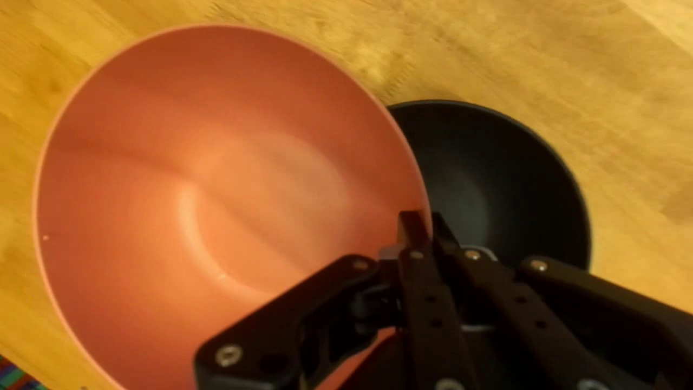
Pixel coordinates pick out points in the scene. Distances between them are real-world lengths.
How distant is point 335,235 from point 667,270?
0.23 m

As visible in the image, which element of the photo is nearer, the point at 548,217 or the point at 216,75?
the point at 216,75

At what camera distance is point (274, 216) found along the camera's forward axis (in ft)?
0.76

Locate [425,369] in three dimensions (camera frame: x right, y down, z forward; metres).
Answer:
(0.014, 0.032, 0.072)

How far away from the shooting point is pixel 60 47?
0.29 m

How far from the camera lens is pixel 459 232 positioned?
0.916ft

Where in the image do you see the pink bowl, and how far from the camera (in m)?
(244, 162), 0.225 m

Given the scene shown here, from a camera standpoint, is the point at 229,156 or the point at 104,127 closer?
the point at 104,127

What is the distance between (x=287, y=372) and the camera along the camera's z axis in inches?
3.35

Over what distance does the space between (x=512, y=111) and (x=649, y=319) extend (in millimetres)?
188

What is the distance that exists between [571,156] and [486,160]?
6.0cm

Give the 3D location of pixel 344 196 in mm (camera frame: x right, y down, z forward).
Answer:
(-2, 0, 221)

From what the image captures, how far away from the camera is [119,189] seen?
200 mm

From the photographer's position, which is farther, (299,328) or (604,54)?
(604,54)

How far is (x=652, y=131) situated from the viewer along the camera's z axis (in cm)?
25.0

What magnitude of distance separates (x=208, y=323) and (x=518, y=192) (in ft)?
0.66

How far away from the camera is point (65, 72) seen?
0.30m

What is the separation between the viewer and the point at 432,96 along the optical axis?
26.5 cm

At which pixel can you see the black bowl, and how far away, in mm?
[504,173], 252 mm
